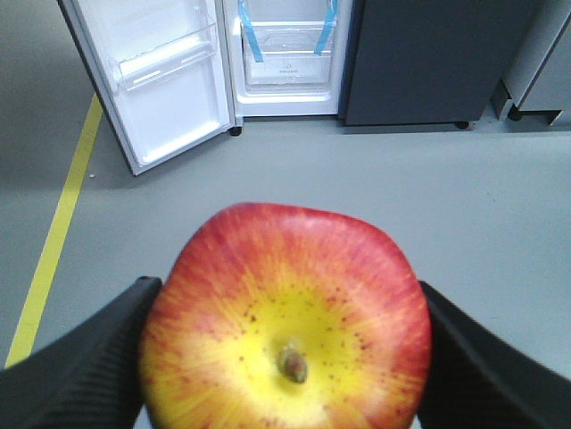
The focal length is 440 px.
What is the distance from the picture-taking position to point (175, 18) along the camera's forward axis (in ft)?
3.65

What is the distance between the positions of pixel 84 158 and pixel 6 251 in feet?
1.26

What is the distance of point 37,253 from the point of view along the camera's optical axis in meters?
1.28

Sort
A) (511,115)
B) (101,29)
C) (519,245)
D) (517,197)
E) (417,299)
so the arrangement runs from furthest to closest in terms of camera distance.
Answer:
(511,115)
(517,197)
(519,245)
(101,29)
(417,299)

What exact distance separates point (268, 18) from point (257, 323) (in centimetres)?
146.1

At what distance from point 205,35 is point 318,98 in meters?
0.50

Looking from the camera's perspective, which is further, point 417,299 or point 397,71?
point 397,71

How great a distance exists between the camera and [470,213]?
137.1 cm

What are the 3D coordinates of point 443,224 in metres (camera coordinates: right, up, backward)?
(0.486, -0.072, -1.343)

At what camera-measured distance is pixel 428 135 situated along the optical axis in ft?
5.15

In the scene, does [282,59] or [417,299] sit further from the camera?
[282,59]

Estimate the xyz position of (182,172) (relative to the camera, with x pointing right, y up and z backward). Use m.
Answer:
(-0.339, 0.097, -1.463)

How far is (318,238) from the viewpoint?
0.10m

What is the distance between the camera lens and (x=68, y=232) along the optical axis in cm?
132.2

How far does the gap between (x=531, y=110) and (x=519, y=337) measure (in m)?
0.81

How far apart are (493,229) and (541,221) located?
0.514 feet

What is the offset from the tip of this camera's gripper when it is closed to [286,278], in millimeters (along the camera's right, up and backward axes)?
(0, 13, 22)

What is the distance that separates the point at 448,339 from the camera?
0.09 meters

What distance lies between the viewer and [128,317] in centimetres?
9.5

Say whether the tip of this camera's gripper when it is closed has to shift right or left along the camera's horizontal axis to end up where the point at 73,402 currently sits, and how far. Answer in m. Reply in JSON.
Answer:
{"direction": "left", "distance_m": 0.034}

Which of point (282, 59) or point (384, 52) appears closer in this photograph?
point (384, 52)

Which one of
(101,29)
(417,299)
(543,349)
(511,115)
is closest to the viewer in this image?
(417,299)

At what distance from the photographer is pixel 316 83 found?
154.6 centimetres

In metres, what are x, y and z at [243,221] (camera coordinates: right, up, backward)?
(-0.010, -0.005, -0.105)

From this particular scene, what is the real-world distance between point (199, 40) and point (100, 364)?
1214mm

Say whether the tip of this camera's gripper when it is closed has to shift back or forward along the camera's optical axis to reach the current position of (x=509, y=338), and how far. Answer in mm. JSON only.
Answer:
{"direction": "forward", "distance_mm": 1021}

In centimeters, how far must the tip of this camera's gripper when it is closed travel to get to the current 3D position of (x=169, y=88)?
121.7
